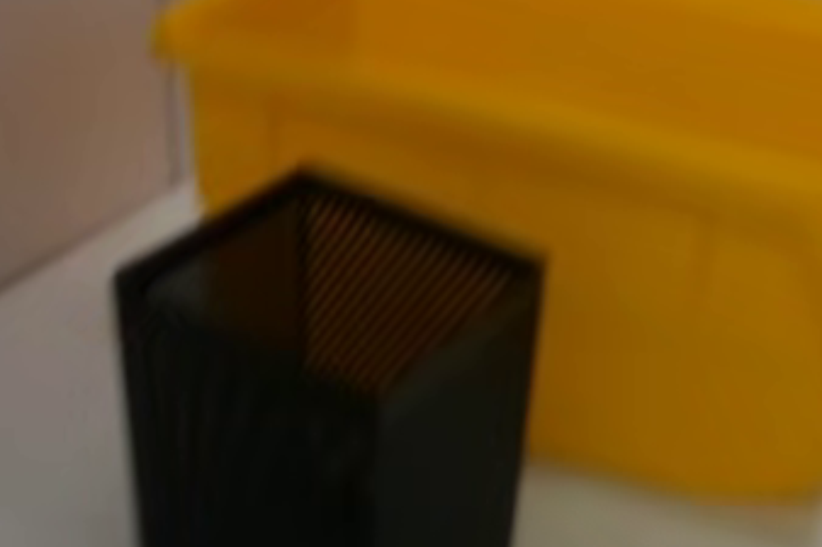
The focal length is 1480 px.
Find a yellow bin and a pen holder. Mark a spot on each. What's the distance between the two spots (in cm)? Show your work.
Yellow bin: at (798, 217), depth: about 37.2 cm
Pen holder: at (327, 346), depth: about 39.9 cm
Gap in the image plane: about 12.5 cm
Depth gap = 39.9 - 37.2 = 2.7 cm
Straight-line distance = sqrt(gap in the image plane^2 + depth gap^2) = sqrt(12.5^2 + 2.7^2) = 12.8 cm
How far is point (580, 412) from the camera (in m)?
0.445
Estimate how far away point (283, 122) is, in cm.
40.9
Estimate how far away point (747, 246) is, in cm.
38.6
